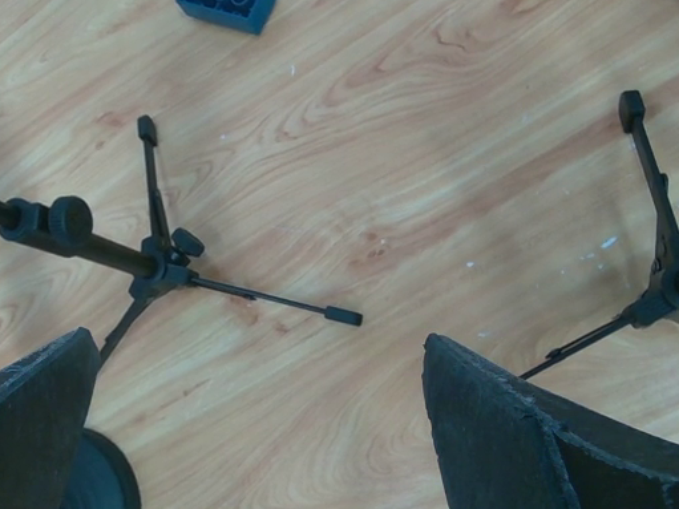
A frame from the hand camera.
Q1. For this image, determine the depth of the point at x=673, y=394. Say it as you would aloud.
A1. twelve inches

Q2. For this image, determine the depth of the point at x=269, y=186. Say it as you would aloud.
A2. fifteen inches

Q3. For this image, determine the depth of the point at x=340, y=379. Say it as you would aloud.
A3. thirteen inches

